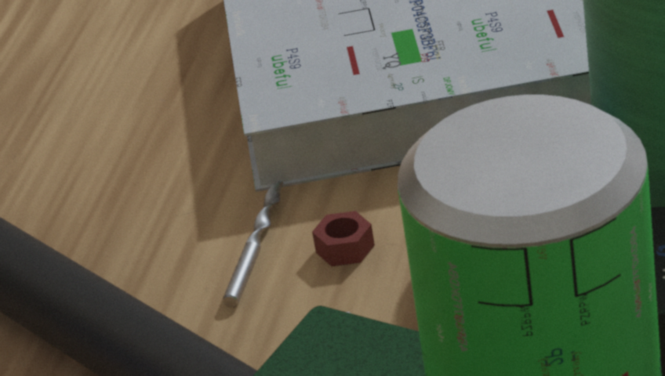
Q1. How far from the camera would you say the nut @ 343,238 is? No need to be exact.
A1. It's roughly 64 centimetres from the lens.

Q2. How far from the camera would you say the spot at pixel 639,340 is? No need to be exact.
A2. It's roughly 45 centimetres from the lens.

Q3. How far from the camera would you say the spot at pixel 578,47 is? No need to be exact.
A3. It's roughly 68 centimetres from the lens.

